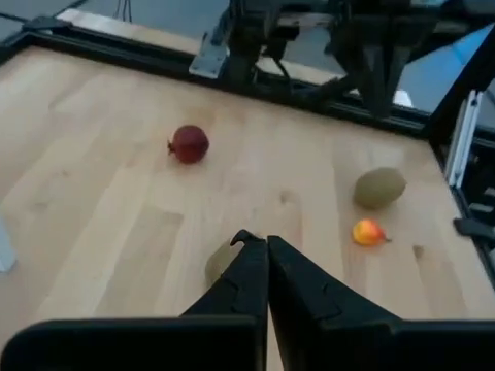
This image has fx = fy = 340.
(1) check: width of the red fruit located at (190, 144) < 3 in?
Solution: Yes
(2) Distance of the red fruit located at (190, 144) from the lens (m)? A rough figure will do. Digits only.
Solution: 0.42
